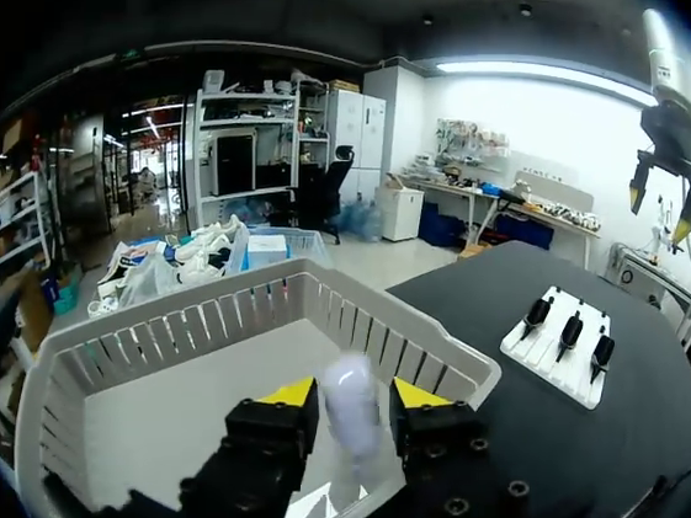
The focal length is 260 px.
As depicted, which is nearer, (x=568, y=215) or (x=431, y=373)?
(x=431, y=373)

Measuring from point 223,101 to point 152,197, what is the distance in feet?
8.171

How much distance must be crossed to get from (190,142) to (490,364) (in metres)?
3.717

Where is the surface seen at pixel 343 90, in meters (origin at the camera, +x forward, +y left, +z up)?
(2.838, 0.058, 2.180)

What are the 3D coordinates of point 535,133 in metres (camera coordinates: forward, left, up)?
(2.286, -2.275, 1.622)

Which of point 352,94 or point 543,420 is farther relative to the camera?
point 352,94

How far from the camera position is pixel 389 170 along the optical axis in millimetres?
3558

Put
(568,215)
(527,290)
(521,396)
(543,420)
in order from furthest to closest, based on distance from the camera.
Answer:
(568,215), (527,290), (521,396), (543,420)

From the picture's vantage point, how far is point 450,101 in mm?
3127

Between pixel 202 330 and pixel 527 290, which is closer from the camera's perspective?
pixel 202 330

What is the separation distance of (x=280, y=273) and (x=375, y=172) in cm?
354.0

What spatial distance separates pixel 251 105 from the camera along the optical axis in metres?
2.520

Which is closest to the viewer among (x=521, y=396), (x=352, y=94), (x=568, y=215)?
(x=521, y=396)

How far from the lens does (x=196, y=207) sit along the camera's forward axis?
8.122 feet

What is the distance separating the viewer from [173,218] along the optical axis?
11.400ft

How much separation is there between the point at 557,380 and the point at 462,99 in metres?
3.981

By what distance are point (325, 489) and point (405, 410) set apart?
0.122 metres

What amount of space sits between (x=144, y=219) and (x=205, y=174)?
6.918 feet

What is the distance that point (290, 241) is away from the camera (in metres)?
0.779

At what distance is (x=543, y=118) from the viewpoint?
213.6 centimetres

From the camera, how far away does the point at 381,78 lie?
3.280m

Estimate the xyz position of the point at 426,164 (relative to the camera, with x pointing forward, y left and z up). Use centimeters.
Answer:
(340.2, -113.1, 136.8)

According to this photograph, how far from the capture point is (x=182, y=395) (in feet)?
0.615
